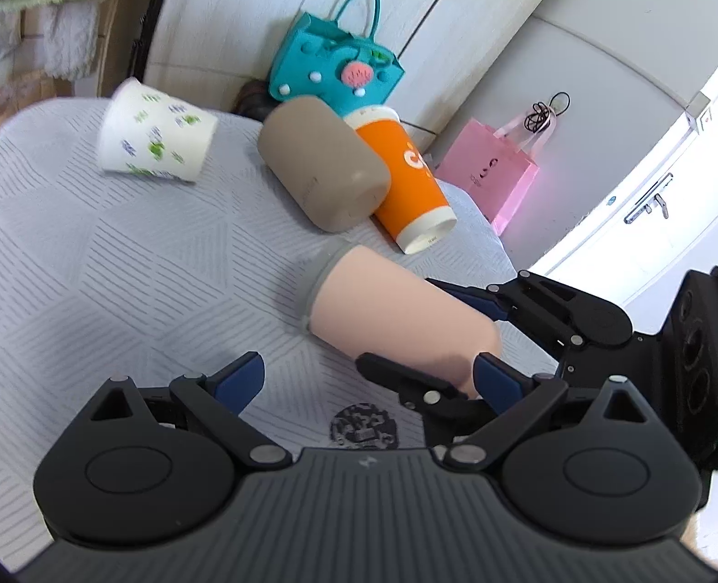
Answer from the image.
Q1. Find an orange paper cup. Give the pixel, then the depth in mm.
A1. [407, 176], 284mm

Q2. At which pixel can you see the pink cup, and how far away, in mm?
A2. [398, 318], 170mm

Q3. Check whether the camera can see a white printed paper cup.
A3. Yes

